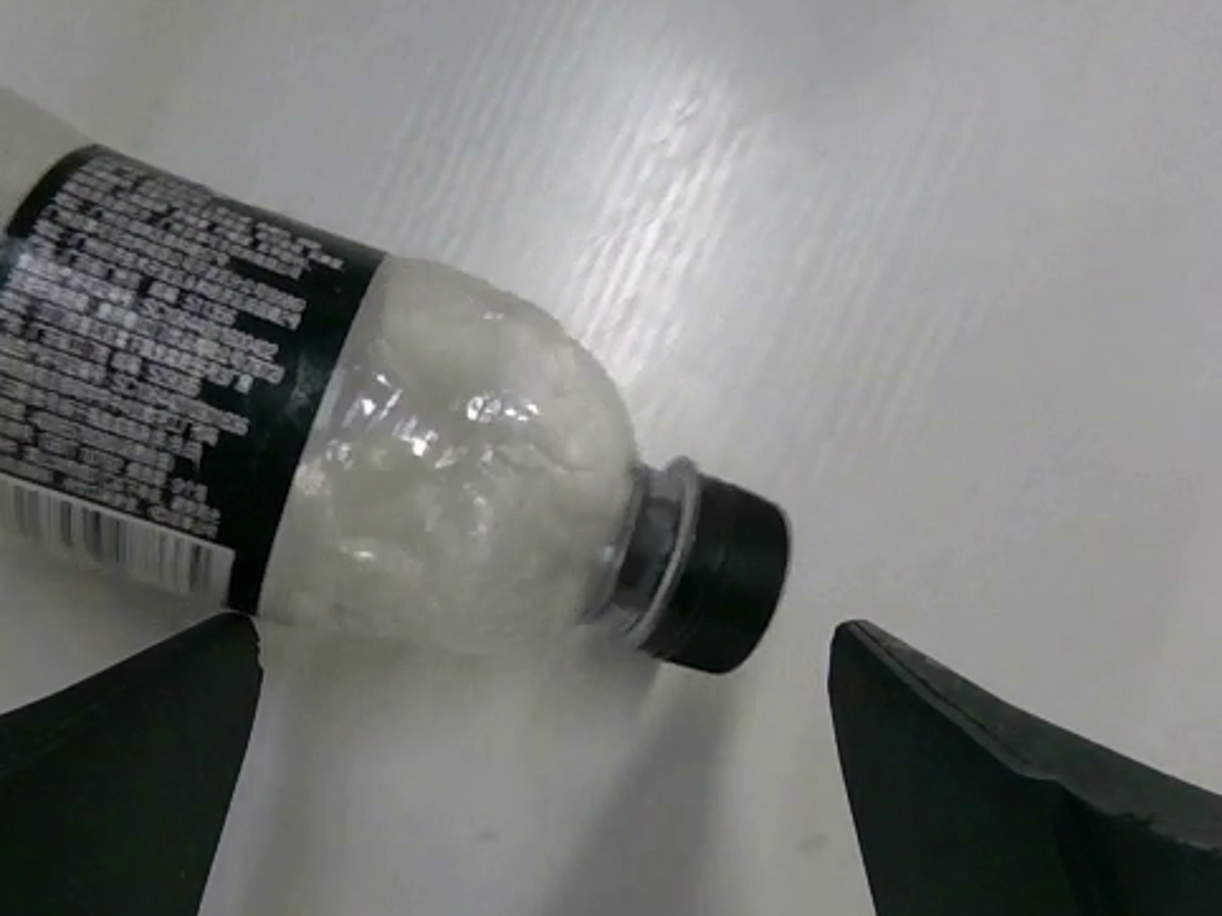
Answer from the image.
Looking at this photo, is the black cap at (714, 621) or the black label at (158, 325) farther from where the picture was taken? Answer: The black cap
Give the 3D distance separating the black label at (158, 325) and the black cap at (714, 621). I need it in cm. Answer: 8.6 cm
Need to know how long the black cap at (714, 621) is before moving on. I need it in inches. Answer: 1.1 in
